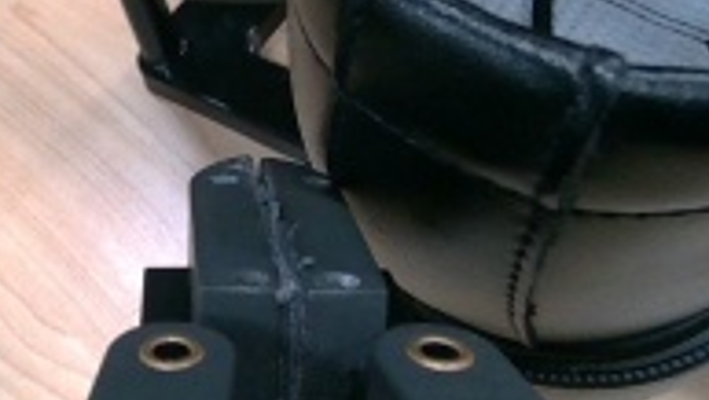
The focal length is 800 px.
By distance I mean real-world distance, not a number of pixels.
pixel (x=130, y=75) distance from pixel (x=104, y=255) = 8.5 centimeters
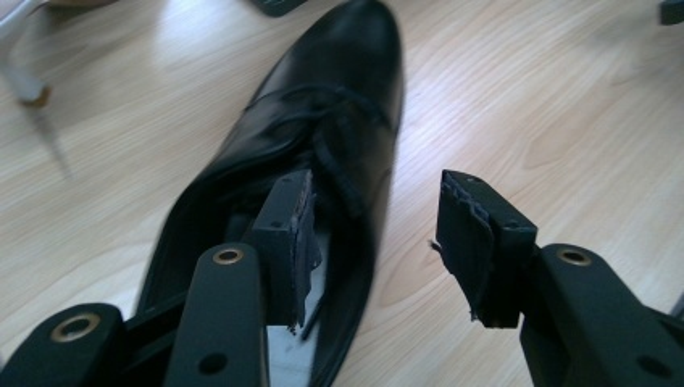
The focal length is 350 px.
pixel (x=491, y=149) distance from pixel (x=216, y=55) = 21.8 centimeters
